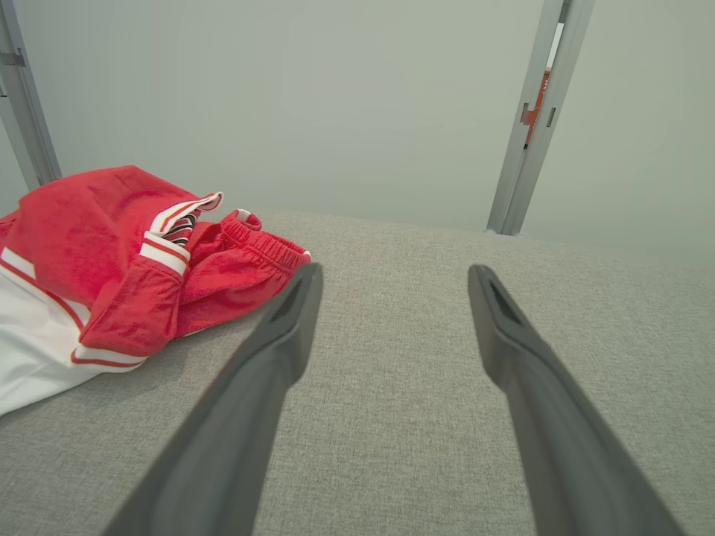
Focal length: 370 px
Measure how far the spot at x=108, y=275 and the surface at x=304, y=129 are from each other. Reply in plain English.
It's about 55.7 cm.

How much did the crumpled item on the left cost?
Can't tell from the photo.

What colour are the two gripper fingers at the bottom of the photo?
The gripper fingers are dark grey.

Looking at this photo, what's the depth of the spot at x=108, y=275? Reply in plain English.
Roughly 24.1 cm.

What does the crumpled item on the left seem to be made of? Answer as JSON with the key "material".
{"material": "fabric"}

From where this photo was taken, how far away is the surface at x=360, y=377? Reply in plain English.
Somewhere near 25.1 cm.

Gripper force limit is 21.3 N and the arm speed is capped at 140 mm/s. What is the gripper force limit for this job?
21.3 N

